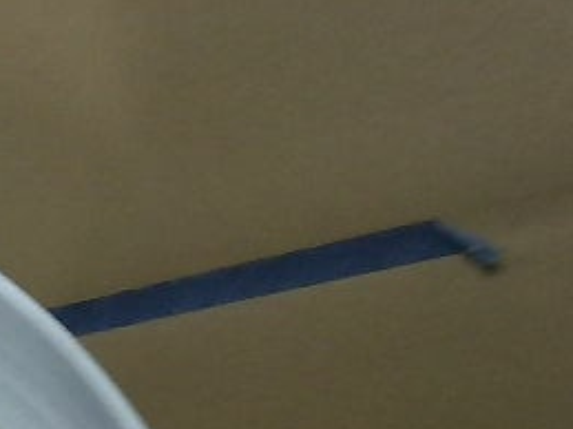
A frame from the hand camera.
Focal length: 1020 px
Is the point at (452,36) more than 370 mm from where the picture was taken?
no

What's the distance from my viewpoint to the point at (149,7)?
approx. 289 mm

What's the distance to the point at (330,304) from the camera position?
approx. 266 mm

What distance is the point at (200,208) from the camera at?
approx. 279 mm

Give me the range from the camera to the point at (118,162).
approx. 286 mm

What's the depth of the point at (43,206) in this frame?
approx. 290 mm

